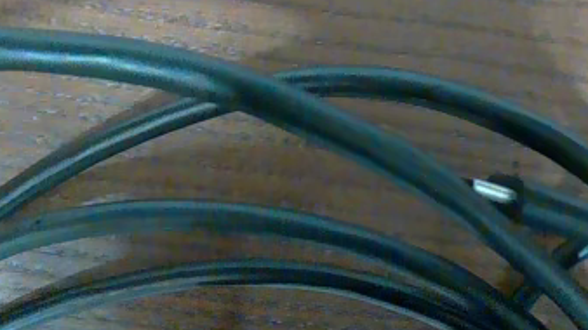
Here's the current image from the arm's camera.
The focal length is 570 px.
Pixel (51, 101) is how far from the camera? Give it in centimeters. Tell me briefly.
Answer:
Around 10.1 cm.
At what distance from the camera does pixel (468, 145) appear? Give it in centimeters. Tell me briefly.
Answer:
Looks like 10.4 cm.
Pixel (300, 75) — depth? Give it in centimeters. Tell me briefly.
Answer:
Roughly 9.9 cm.
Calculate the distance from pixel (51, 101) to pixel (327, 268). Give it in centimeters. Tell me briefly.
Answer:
That's roughly 5.6 cm.
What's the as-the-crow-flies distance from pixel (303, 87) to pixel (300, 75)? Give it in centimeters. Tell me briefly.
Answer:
Roughly 0.2 cm in a straight line.
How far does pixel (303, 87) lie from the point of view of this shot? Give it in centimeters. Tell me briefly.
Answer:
It's 9.8 cm away.
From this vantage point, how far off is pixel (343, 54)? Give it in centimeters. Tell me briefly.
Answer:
It's 10.4 cm away.
